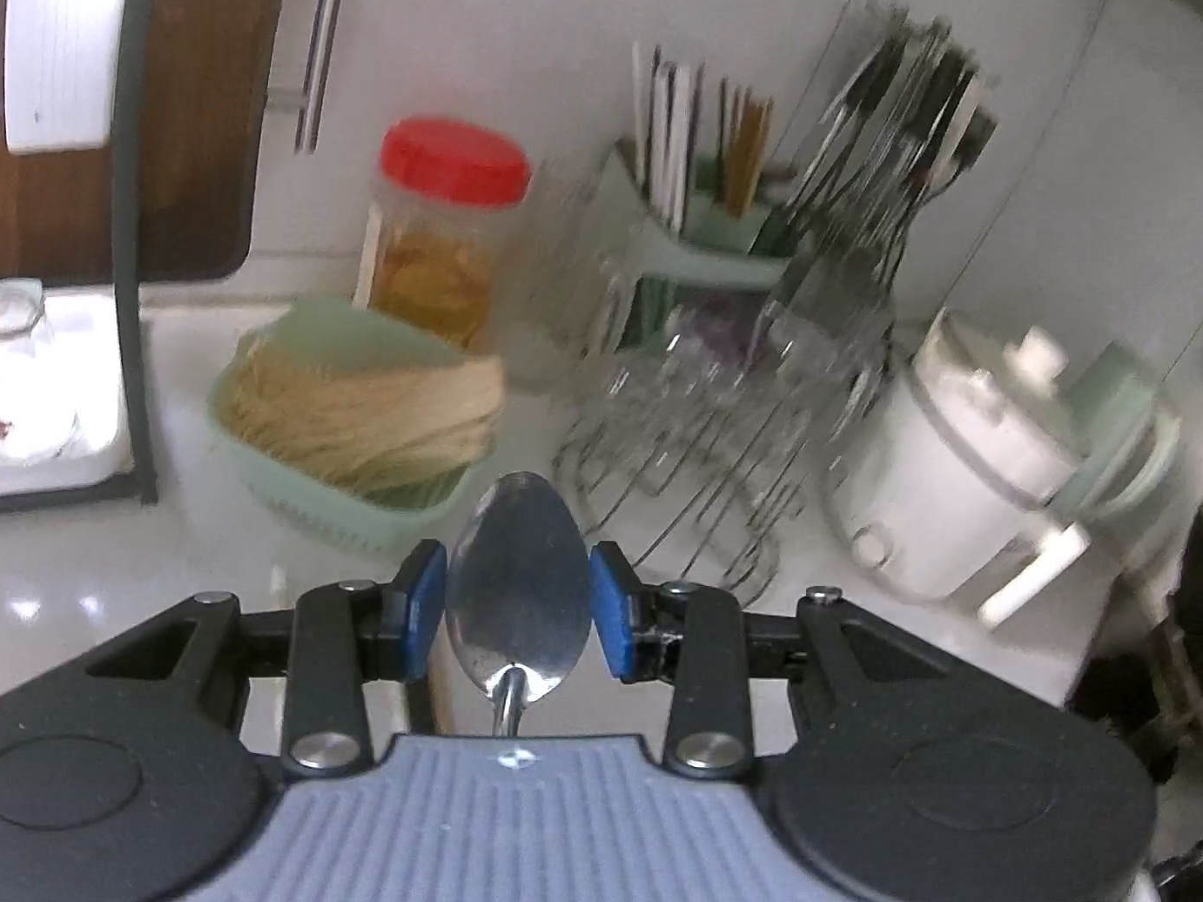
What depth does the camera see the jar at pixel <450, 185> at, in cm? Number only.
35.3
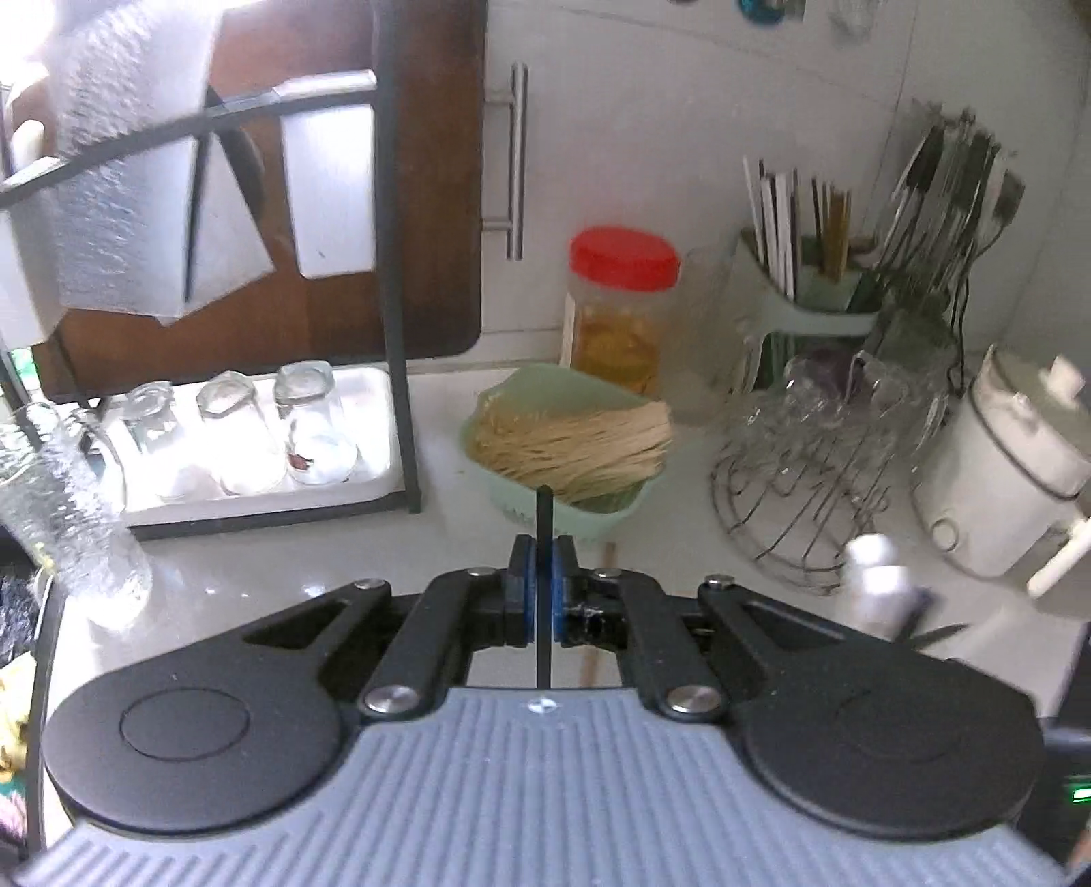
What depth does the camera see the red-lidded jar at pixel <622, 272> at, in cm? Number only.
38.2
